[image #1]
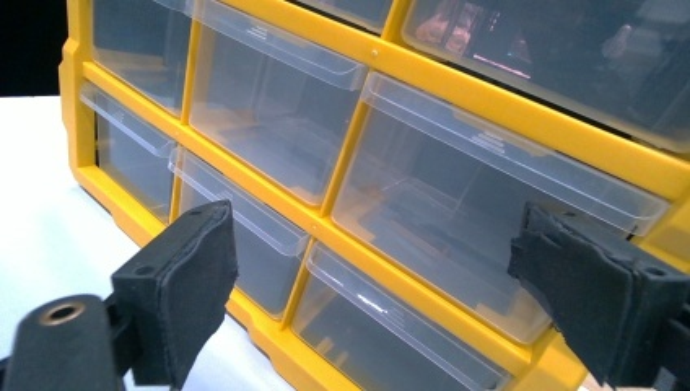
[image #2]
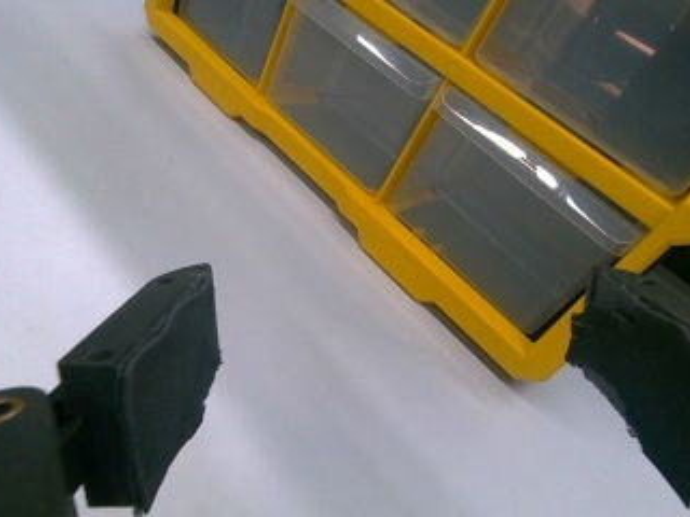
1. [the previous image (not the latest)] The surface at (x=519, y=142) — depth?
0.129 m
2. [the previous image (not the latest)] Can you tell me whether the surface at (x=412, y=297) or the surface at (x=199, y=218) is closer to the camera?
the surface at (x=199, y=218)
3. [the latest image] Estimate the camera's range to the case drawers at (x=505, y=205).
0.235 m
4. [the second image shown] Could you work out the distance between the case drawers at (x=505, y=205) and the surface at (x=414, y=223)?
0.056 m
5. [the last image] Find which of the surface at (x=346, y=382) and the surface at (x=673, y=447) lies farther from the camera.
the surface at (x=346, y=382)
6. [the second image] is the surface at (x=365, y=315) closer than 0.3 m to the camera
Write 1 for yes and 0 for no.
1
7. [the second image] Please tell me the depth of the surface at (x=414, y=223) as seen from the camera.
0.272 m
